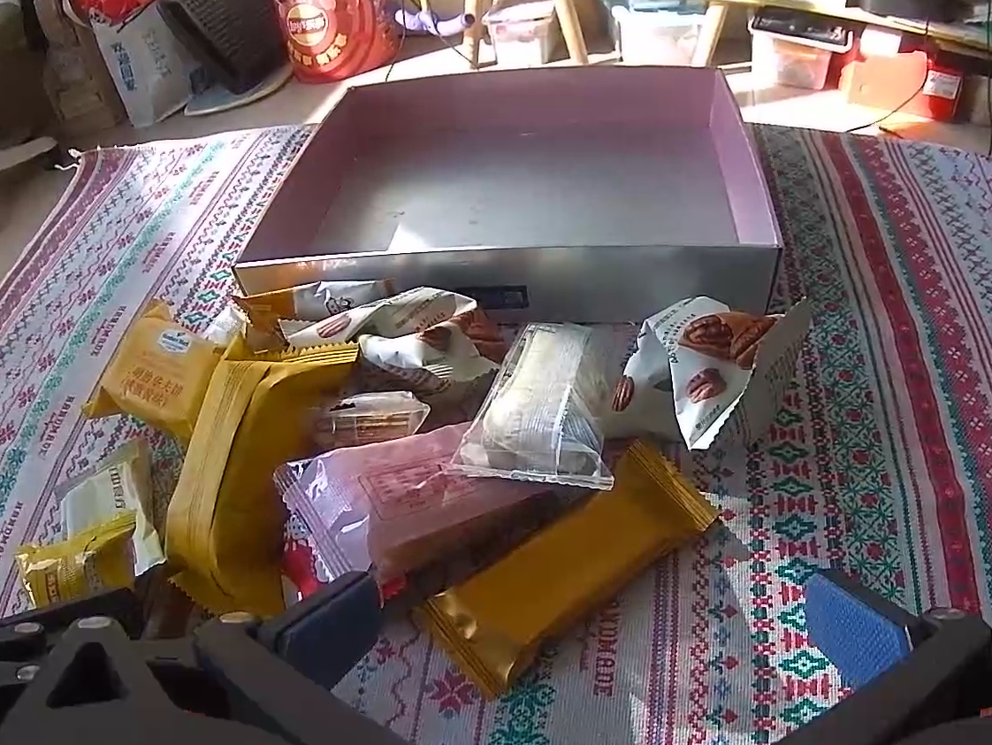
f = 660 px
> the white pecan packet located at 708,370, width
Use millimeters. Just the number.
64
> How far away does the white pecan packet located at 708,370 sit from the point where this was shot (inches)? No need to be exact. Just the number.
9
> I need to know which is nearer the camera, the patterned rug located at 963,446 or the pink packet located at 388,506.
pink packet
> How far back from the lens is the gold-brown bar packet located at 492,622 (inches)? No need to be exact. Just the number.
8
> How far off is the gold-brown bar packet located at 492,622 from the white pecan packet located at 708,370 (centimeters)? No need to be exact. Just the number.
11
